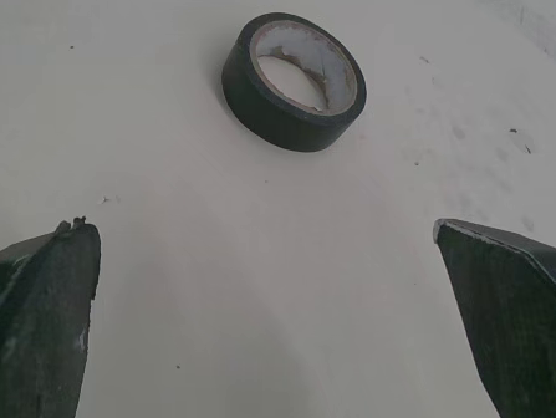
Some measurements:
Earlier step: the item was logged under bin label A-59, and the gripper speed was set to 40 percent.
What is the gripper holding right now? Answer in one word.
Nothing
What depth would a depth sensor at the camera report for the surface at x=273, y=14?
~17.5 cm
I'd like the distance from the camera to the black tape roll seen at x=294, y=83.
~18.8 cm
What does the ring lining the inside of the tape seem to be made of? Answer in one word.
Cardboard
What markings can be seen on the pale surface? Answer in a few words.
Small dark specks and faint smudges
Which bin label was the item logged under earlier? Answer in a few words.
Bin label A-59
